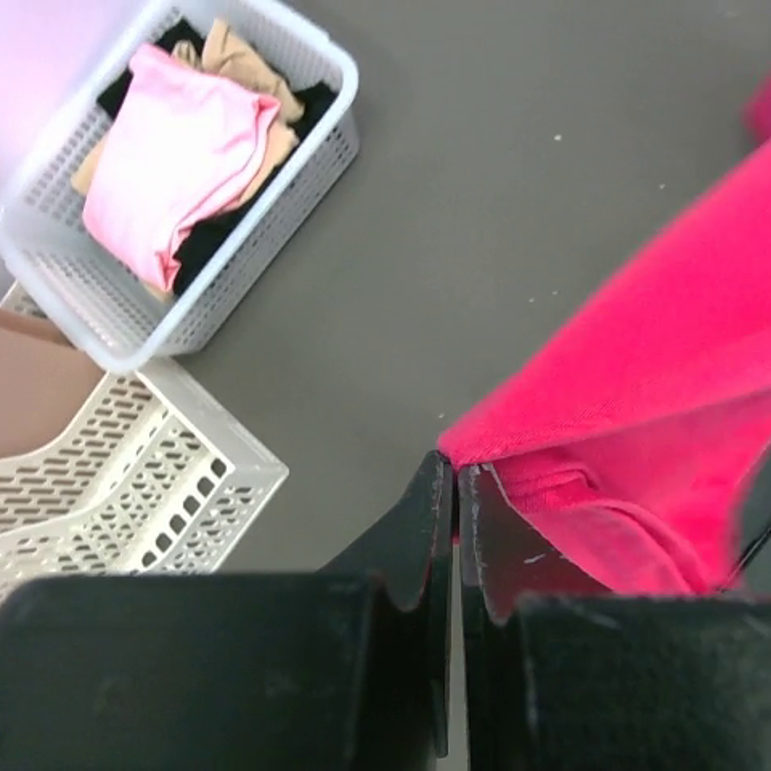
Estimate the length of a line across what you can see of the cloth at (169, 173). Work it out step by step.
True size ≈ 19.4 cm
Edge pixels: (129, 267), (211, 76)
Size in pixels = √((211 - 129)² + (267 - 76)²) = 208 px
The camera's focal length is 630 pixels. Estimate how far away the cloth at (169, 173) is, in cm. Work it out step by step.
Depth = focal length × true size / size in pixels = 630 × 19.4 / 208 = 58.8 cm
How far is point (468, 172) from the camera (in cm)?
59.8
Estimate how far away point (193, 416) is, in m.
0.55
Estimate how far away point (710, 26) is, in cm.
55.5
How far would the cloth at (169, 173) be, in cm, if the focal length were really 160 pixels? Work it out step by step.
Depth = focal length × true size / size in pixels = 160 × 19.4 / 208 = 14.9 cm
